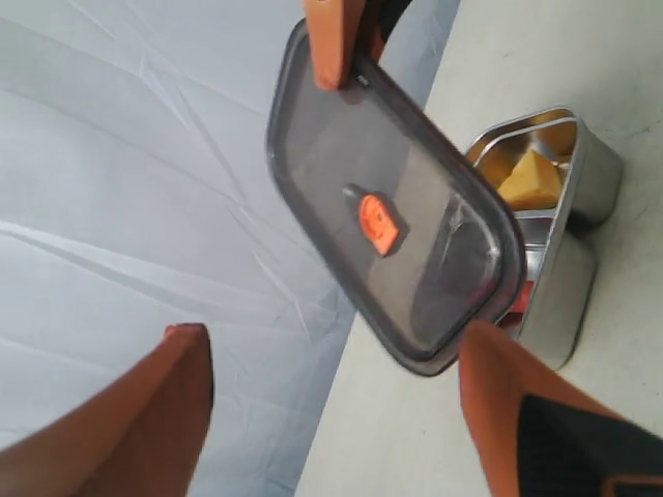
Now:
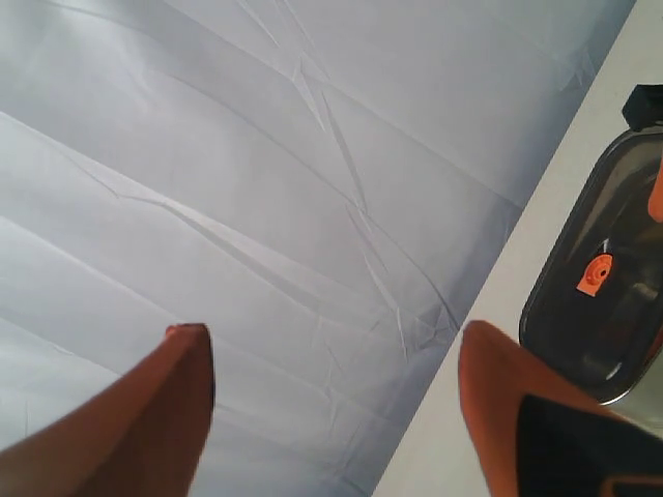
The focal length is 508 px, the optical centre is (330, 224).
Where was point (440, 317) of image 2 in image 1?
[339, 299]
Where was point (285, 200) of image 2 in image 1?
[156, 207]
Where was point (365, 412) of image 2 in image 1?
[278, 410]
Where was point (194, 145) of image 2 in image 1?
[36, 161]
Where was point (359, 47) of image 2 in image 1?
[211, 34]
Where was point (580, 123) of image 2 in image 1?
[439, 90]
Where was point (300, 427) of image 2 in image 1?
[213, 440]
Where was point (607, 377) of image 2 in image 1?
hidden
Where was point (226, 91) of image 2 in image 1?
[65, 97]
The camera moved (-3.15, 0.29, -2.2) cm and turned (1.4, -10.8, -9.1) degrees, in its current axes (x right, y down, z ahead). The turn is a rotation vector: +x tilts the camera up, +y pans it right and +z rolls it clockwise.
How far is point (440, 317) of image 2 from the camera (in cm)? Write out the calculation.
Same point in image 1: (339, 299)
Lens distortion: small
With the camera's turn undone = (339, 299) rotated by (-1.4, 10.8, 9.1) degrees = (423, 321)
Shift in x = 423 - 440 = -17 px
Pixels from centre = 423 - 330 = 93 px
Depth = (focal length · move right - pixels from centre · move ahead) / shift = (508 · (-3.15) - 93 · (-2.2)) / (-17) = (-1600.2 - (-204.6)) / (-17) = -1395.6 / (-17) = 82.1 cm
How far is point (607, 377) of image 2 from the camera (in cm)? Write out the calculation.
Same point in image 1: hidden, so can't triangulate
Estimated depth ≈ 36.2 cm
